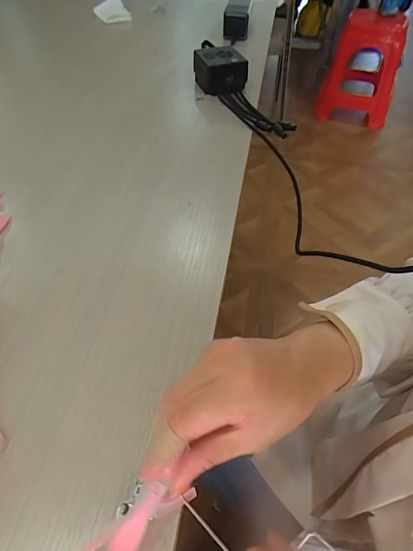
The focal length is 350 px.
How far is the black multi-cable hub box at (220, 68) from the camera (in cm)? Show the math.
Edges: (193, 69), (248, 69)
Actual size ≈ 9.7 cm
Apparent size = 248 - 193 = 55 px
Depth = focal length · actual size / apparent size = 350 · 9.7 / 55 = 61.7 cm
